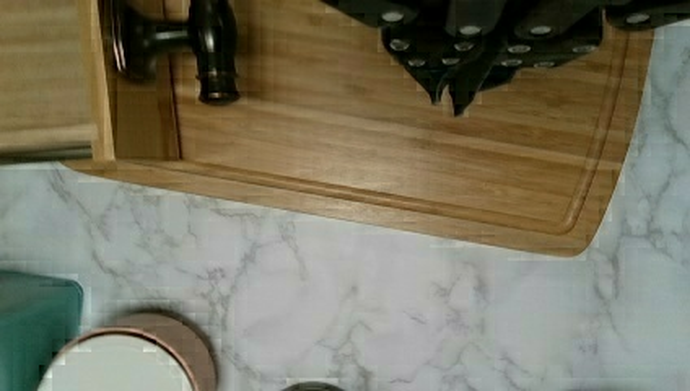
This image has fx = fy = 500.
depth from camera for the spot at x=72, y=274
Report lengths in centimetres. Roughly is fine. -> Close to 40 centimetres.
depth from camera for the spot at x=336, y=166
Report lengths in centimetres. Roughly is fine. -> Close to 37 centimetres.
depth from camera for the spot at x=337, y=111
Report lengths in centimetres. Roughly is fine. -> Close to 37 centimetres.
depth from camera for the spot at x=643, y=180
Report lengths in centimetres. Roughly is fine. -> Close to 37 centimetres.
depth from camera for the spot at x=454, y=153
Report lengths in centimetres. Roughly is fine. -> Close to 37 centimetres.
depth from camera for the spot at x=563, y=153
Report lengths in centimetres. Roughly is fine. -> Close to 36 centimetres.
